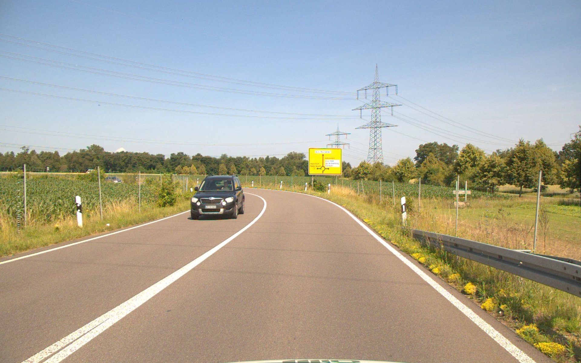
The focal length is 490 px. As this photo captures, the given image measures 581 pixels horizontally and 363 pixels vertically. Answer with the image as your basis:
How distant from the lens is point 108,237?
13143 millimetres

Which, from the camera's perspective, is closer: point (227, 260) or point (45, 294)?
point (45, 294)

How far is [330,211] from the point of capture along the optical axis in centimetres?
2184

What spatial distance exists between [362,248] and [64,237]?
7484 mm

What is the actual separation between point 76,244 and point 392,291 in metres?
8.08

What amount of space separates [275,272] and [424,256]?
10.3ft

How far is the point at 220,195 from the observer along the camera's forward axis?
19321 millimetres

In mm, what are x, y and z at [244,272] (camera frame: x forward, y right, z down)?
(7950, -821, 1457)

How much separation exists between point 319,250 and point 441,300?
4352 mm

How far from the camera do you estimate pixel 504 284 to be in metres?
6.73

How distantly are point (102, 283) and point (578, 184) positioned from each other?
157 feet

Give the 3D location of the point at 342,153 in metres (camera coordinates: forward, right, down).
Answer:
(50.24, 4.85, -2.47)

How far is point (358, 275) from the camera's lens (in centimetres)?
777

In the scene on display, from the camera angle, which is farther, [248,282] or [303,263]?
[303,263]

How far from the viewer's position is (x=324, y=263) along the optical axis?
8835 millimetres

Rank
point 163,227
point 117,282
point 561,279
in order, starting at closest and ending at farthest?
point 561,279
point 117,282
point 163,227

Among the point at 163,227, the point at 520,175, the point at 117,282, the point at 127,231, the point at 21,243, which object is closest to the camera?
the point at 117,282

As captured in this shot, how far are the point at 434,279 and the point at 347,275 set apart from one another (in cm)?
134

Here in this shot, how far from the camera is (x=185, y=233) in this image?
46.1ft

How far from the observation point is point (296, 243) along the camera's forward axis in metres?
11.6

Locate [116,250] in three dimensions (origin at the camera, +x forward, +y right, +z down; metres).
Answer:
(10.44, -3.82, 1.47)

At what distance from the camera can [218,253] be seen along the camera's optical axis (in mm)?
10030

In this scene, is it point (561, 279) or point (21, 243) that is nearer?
point (561, 279)
